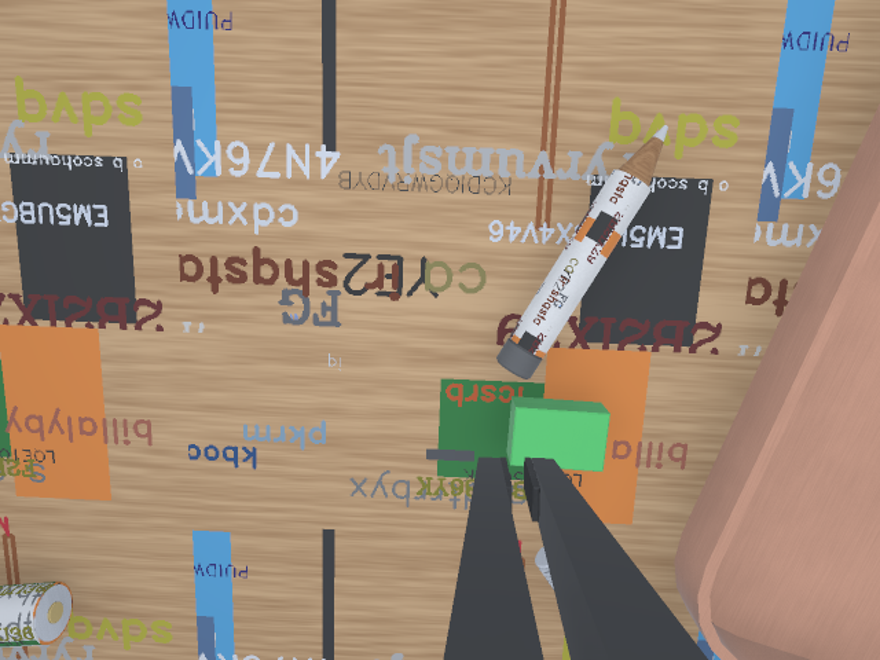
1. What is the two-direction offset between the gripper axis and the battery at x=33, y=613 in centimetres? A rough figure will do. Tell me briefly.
20cm to the left and 9cm down, roughly.
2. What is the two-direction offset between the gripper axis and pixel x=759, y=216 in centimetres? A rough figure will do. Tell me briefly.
11cm to the right and 8cm up, roughly.
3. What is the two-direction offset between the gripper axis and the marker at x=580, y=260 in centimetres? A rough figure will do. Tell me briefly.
3cm to the right and 6cm up, roughly.
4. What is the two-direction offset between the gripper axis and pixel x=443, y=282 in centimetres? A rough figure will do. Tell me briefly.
2cm to the left and 5cm up, roughly.
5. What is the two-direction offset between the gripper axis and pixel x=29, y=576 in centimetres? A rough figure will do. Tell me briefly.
22cm to the left and 9cm down, roughly.
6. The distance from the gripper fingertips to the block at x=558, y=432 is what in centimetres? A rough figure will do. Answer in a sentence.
Distance is 7cm.
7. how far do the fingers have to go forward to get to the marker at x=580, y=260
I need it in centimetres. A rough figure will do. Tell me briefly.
The marker at x=580, y=260: 6cm.
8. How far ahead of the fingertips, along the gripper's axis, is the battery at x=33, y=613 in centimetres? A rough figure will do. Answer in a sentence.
That'd be 6cm.
